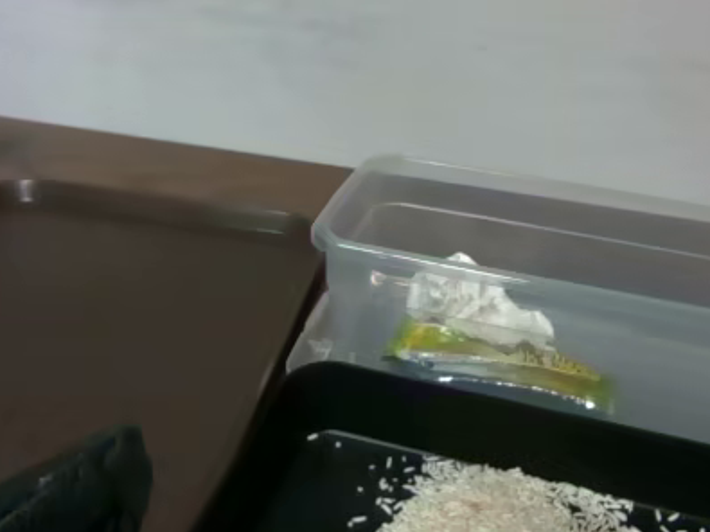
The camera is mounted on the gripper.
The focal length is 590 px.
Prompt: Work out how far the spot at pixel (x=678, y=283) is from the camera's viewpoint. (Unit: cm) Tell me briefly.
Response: The spot at pixel (x=678, y=283) sits about 35.8 cm away.

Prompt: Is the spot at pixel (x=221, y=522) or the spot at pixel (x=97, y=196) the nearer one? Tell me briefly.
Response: That's the spot at pixel (x=221, y=522).

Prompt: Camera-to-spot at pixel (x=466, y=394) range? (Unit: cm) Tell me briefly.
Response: The camera is 28.6 cm from the spot at pixel (x=466, y=394).

